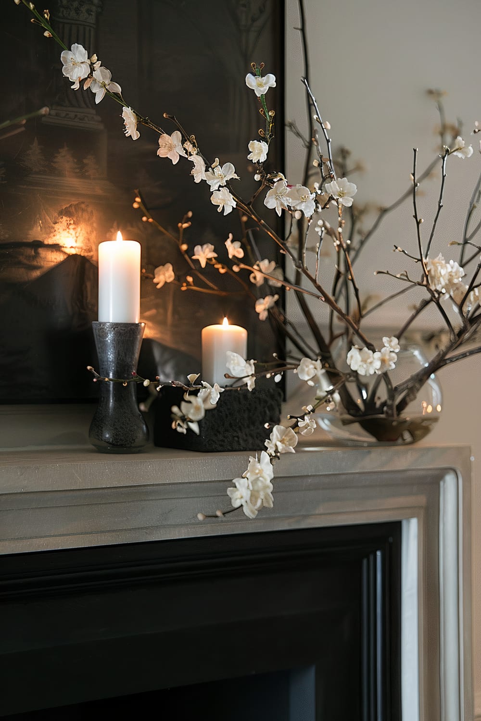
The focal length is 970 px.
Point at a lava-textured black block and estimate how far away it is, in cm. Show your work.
Location: (221, 420)
Endpoints: (154, 429), (279, 415)
Size in pixels = √((279 − 154)² + (429 − 415)²) = 126 px
True size ≈ 20.7 cm
Distance from the camera = focal length × true size / size in pixels = 970 × 20.7 / 126 = 159.4 cm
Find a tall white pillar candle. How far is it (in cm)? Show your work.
Location: (119, 280)
Endpoints: (119, 231), (119, 322)
Size in pixels = 322 − 231 = 91 px
True size ≈ 14.6 cm
Distance from the camera = focal length × true size / size in pixels = 970 × 14.6 / 91 = 155.6 cm
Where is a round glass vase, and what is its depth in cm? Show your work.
Location: (383, 423)
Endpoints: (329, 435), (437, 383)
Size in pixels = √((437 − 329)² + (435 − 383)²) = 120 px
True size ≈ 20.9 cm
Distance from the camera = focal length × true size / size in pixels = 970 × 20.9 / 120 = 168.9 cm
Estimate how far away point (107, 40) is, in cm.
167.2
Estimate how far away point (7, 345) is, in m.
1.594
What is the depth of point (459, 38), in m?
2.066
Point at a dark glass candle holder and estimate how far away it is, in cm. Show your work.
Location: (116, 394)
Endpoints: (118, 324), (119, 452)
Size in pixels = √((119 − 118)² + (452 − 324)²) = 128 px
True size ≈ 20.6 cm
Distance from the camera = focal length × true size / size in pixels = 970 × 20.6 / 128 = 156.1 cm
